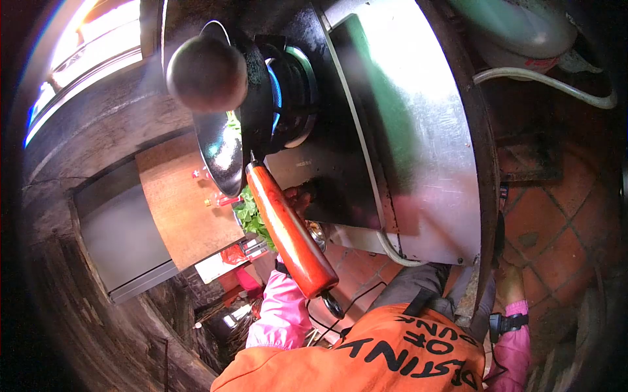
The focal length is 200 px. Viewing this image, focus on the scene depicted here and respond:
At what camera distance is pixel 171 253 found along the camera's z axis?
0.731 metres

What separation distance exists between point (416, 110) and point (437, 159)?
0.300 ft

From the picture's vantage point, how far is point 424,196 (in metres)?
0.348

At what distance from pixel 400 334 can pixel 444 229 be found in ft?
0.699

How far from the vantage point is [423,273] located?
54.7 centimetres

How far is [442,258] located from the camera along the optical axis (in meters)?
0.364

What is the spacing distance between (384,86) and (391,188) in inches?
8.02

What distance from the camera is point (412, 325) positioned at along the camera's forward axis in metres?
0.241

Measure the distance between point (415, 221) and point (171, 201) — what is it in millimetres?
1004

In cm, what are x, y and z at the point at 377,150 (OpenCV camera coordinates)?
(9.8, -9.7, 39.4)

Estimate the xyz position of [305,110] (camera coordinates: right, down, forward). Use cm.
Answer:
(-4.4, -16.6, 35.4)

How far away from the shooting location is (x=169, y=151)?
746mm

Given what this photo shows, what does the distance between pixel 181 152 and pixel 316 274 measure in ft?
3.343

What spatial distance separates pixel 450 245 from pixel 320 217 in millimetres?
334

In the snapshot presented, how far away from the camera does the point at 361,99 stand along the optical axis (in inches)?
14.70

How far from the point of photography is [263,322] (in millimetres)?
311

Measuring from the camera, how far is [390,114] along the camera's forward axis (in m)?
0.334

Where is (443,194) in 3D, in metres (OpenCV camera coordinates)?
(0.203, -0.007, 0.315)
